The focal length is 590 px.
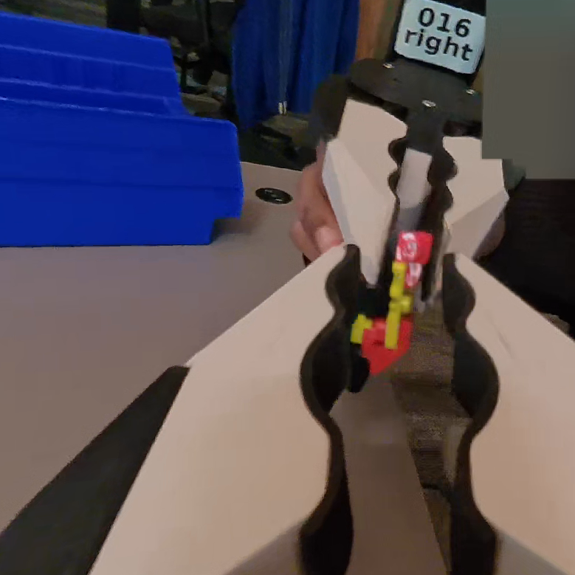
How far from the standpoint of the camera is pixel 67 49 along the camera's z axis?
1.826ft

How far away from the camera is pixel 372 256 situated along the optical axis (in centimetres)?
16.5

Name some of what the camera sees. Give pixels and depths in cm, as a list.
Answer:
- lego model (385, 331): 15.4 cm

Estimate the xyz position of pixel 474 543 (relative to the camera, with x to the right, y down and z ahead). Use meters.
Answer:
(0.025, 0.033, 0.072)

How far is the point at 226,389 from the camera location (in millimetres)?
94

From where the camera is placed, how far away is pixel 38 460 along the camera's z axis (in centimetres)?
29.0

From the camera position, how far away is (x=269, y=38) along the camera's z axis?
72.41 inches

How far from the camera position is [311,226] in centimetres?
27.4

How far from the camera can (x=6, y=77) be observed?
1.826 feet

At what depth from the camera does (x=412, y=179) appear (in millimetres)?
248
